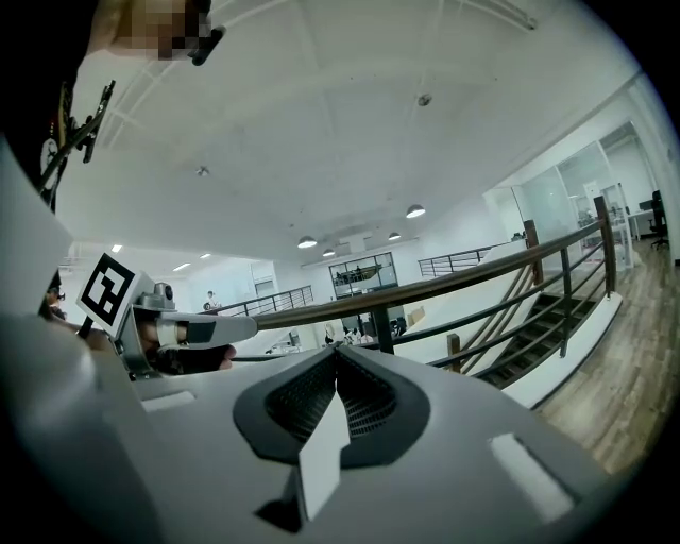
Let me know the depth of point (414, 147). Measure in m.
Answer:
2.94 meters
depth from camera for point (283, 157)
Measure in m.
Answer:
2.69 meters
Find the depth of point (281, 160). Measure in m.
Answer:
2.75 meters
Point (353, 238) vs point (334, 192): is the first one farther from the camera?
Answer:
Yes
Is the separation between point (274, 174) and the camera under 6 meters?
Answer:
Yes
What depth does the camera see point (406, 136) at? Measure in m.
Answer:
2.66 meters
